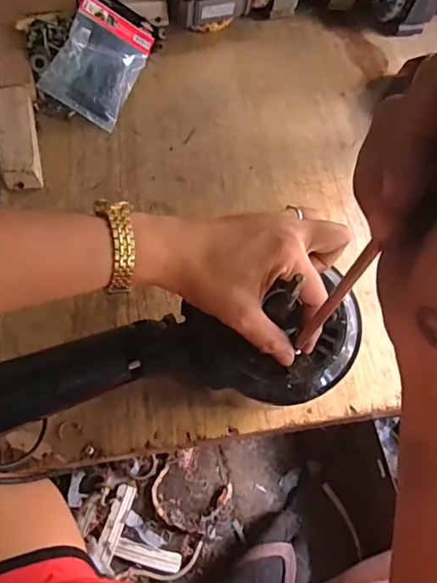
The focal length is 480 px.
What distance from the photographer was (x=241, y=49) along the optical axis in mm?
637

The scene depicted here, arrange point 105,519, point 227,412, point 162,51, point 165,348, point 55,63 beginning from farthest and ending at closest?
point 105,519
point 162,51
point 55,63
point 227,412
point 165,348

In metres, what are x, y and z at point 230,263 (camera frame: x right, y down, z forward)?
(0.006, -0.018, 0.293)

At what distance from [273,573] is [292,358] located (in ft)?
1.532

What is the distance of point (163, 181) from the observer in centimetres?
55.3

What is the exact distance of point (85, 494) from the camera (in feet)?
2.350

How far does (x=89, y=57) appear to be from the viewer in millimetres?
558

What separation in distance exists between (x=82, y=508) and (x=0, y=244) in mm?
586

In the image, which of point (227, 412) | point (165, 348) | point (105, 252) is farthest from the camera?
point (227, 412)

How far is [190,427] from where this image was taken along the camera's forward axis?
18.10 inches

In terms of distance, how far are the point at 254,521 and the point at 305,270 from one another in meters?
0.556

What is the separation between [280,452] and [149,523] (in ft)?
0.736

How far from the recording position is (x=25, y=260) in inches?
9.49

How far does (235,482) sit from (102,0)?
2.311 feet

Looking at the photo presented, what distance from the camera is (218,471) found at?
756 millimetres

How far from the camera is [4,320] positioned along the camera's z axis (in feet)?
1.561

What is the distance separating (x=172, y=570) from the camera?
70.2 cm

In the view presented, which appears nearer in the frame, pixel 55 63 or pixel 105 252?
pixel 105 252

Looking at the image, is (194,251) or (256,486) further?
(256,486)

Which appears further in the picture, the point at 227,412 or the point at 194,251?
the point at 227,412

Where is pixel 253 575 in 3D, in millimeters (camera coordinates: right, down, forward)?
(41, 362, 642)

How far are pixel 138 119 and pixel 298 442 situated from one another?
53.8cm

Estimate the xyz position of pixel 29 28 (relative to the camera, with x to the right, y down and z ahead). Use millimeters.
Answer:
(-233, -325, 553)
